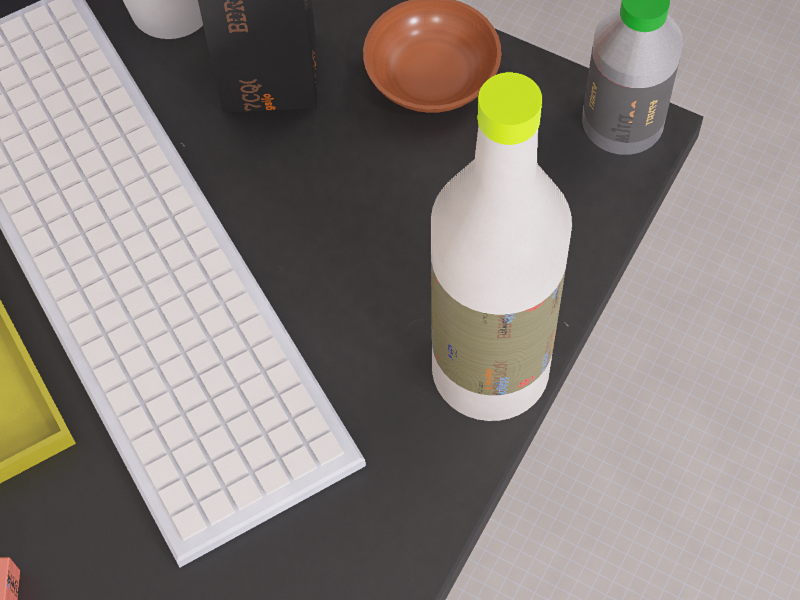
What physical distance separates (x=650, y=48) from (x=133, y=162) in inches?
14.03

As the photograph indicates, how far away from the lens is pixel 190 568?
0.930 m

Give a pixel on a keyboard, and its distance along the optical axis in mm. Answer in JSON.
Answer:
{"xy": [152, 293], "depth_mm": 999}

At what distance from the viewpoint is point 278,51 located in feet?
3.354

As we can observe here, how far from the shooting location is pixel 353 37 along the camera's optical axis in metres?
1.112

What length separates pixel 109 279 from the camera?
3.307 ft

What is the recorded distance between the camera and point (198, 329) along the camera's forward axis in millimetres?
986

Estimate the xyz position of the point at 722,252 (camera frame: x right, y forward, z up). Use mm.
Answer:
(367, 1735, 54)

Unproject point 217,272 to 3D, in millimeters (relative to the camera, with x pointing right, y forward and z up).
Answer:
(-120, 1005, 18)

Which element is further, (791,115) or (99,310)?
(791,115)

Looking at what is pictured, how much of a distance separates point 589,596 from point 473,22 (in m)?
0.697

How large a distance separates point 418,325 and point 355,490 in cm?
12.1

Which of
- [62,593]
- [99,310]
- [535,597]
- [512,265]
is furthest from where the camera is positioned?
[535,597]

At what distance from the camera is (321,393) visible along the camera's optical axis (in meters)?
0.967

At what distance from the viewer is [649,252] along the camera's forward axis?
1.737 metres

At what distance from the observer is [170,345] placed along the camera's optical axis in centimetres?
98.1

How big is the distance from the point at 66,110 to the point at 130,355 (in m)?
0.200

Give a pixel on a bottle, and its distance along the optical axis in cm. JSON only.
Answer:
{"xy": [498, 262], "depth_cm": 79.7}

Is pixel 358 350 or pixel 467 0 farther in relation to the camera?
pixel 467 0
